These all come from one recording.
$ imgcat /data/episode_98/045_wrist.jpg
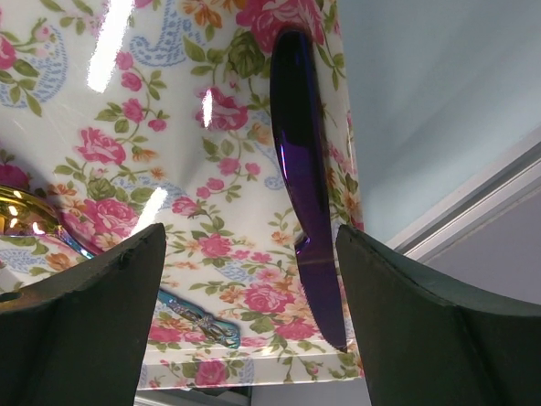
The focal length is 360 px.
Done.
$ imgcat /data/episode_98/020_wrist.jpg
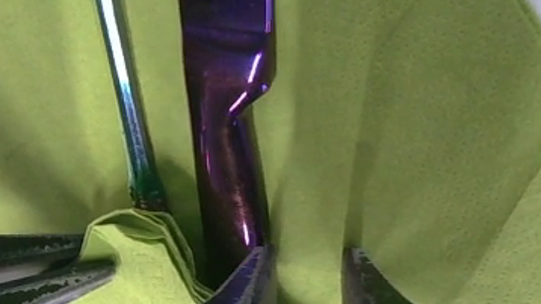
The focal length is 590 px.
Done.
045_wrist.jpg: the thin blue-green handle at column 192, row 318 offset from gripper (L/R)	left by 3.7cm
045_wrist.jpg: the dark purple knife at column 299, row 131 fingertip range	4.6cm
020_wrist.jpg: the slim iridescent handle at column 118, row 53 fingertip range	6.6cm
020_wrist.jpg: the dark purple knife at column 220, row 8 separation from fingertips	6.6cm
